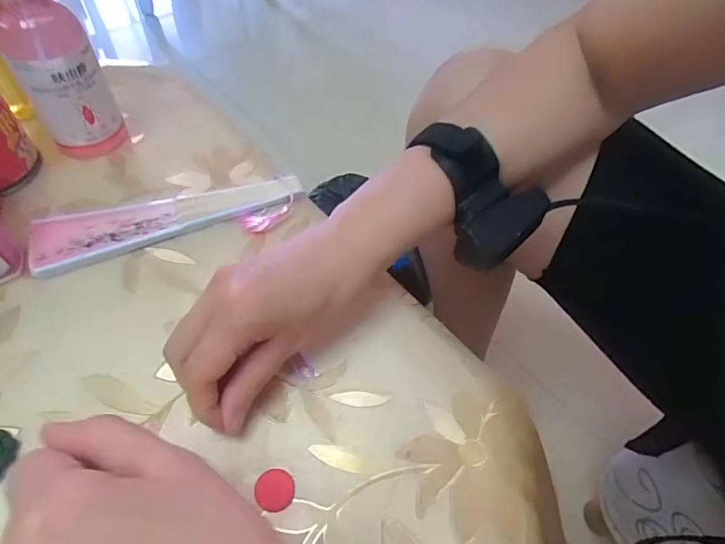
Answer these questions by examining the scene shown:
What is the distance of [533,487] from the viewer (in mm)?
290

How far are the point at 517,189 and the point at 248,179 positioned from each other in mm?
225

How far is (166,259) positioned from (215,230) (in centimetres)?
4.3

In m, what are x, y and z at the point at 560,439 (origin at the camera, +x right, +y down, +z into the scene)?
(0.327, 0.276, 0.801)

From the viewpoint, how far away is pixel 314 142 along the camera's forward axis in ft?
3.728

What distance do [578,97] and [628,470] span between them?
0.428 meters

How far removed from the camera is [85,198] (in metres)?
0.400

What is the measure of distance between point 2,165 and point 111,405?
223 millimetres

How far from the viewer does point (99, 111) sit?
0.403 metres

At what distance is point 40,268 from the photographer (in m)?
0.347

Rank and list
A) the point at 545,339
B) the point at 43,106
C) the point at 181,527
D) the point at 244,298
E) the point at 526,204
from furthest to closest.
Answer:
the point at 545,339 → the point at 43,106 → the point at 526,204 → the point at 244,298 → the point at 181,527

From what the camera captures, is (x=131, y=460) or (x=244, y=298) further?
(x=244, y=298)

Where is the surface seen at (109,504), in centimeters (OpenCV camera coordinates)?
(-7.9, 7.3, 15.2)

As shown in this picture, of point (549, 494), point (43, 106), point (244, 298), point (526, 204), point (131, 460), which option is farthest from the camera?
point (43, 106)

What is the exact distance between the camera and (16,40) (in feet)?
1.127

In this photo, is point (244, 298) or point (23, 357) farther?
point (23, 357)

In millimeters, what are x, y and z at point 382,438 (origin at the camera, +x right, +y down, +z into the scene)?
(12, 103, 300)

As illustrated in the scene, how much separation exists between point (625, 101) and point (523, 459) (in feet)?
0.822

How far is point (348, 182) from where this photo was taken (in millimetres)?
735

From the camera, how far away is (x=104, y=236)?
1.204ft

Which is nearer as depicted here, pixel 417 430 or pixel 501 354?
pixel 417 430

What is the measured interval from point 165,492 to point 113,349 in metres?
0.195

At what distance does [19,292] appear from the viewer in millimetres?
348
